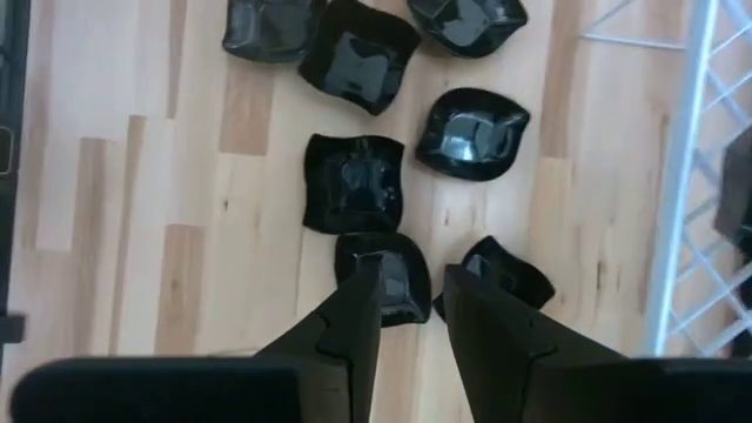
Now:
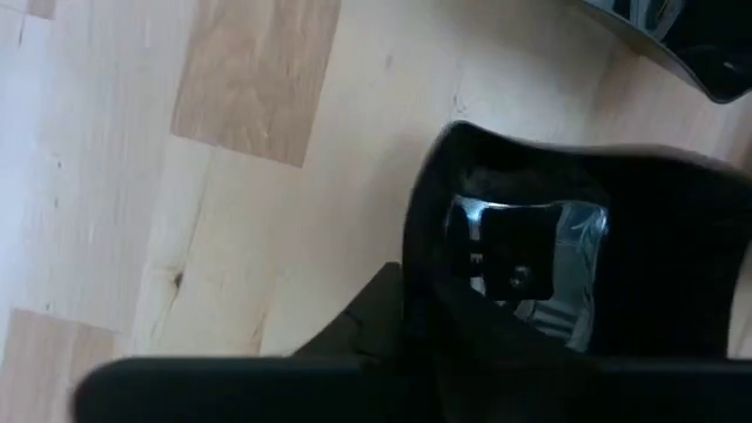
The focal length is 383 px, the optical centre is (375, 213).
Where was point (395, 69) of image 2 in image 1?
[292, 120]
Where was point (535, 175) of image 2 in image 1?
[336, 147]
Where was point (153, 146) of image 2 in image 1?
[213, 156]
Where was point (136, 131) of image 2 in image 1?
[206, 152]
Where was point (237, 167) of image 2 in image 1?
[243, 160]
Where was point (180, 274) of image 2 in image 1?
[226, 200]
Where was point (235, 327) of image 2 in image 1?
[249, 218]
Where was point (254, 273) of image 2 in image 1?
[253, 196]
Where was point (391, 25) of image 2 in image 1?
[289, 107]
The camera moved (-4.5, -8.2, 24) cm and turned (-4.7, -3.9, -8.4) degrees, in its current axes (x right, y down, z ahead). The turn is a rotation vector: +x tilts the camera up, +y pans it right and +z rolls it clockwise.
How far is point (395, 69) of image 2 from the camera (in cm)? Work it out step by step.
Same point in image 1: (292, 120)
Lens distortion: small
Without the rotation = (292, 120) rotated by (4.7, 3.9, 8.4) degrees = (334, 78)
Shift in x = 334 − 395 = -61 px
Pixels from centre = 334 − 375 = -41 px
Depth = (focal length × move right − pixels from centre × move ahead) ÷ shift = (383 × (-4.5) − (-41) × 24) ÷ (-61) = (-1723.5 − (-984)) ÷ (-61) = -739.5 ÷ (-61) = 12.1 cm
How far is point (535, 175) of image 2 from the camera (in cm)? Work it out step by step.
Same point in image 1: (336, 147)
Lens distortion: small
Without the rotation = (336, 147) rotated by (4.7, 3.9, 8.4) degrees = (374, 111)
Shift in x = 374 − 535 = -161 px
Pixels from centre = 374 − 375 = -1 px
Depth = (focal length × move right − pixels from centre × move ahead) ÷ shift = (383 × (-4.5) − (-1) × 24) ÷ (-161) = (-1723.5 − (-24)) ÷ (-161) = -1699.5 ÷ (-161) = 10.6 cm
